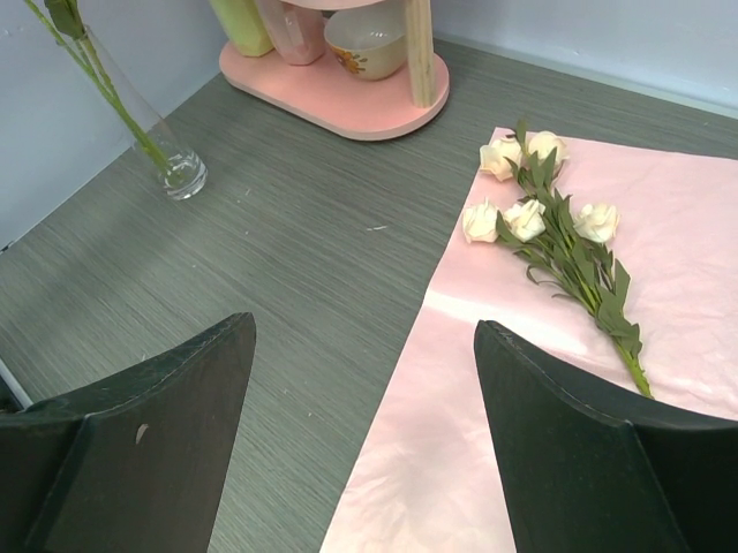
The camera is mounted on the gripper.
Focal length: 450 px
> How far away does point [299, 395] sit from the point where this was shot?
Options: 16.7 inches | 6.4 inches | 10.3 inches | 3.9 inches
16.7 inches
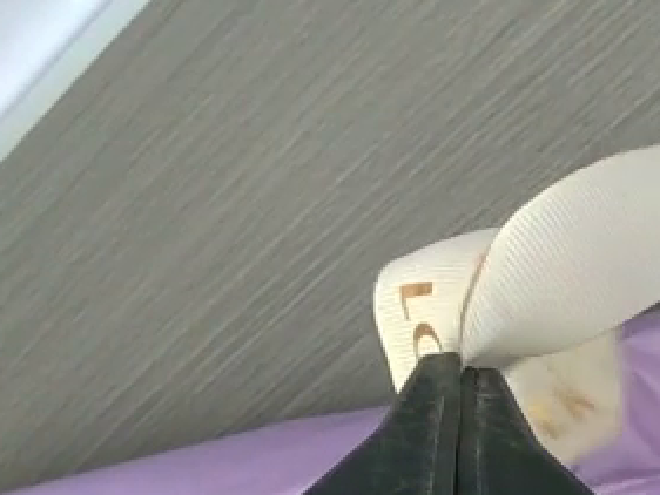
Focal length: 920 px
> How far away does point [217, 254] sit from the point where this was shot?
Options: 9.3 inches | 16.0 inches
16.0 inches
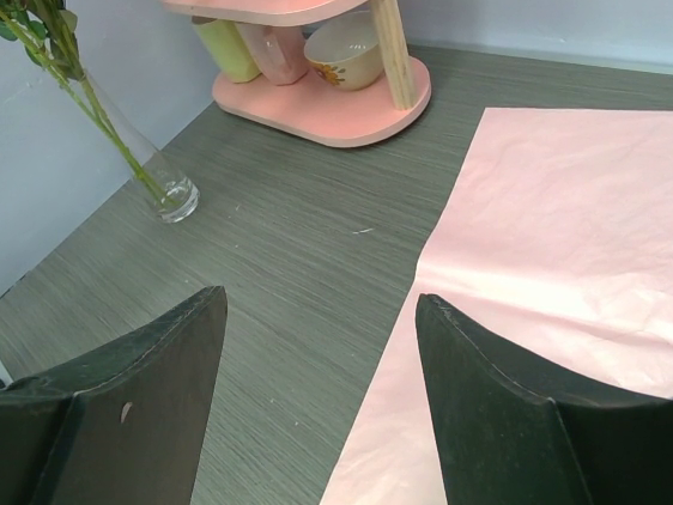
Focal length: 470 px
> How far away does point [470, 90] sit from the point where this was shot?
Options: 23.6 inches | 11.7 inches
23.6 inches
